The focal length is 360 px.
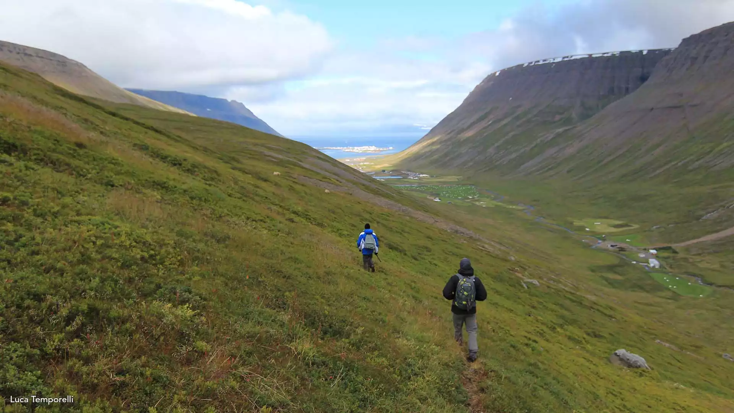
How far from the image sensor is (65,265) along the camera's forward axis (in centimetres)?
1045

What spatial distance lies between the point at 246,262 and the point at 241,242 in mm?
2489

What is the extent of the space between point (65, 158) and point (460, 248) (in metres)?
47.7

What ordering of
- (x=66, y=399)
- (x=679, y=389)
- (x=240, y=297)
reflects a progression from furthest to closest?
(x=679, y=389) → (x=240, y=297) → (x=66, y=399)

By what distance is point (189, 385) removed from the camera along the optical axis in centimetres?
837

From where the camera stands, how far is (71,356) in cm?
795

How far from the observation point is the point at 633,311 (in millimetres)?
61281

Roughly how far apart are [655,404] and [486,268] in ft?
86.4

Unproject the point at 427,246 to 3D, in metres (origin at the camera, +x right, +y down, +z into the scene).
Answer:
(8.16, 5.39, 48.38)

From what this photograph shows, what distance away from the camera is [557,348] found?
2688 cm

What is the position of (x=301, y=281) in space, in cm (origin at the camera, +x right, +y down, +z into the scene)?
(-285, 327, 1582)

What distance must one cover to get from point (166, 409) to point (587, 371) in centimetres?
2535

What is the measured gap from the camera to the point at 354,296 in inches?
656

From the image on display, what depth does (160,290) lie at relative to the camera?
36.6ft

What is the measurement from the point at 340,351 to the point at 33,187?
14.5 meters

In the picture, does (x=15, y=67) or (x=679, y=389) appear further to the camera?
(x=15, y=67)

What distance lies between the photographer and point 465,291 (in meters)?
14.3

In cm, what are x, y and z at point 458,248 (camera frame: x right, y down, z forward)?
(1396, 641, 5491)

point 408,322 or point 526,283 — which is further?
point 526,283

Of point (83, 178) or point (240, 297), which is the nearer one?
point (240, 297)

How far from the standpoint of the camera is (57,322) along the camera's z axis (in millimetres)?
8539

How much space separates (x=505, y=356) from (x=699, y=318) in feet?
230

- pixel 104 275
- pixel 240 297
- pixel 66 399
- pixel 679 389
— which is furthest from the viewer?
pixel 679 389
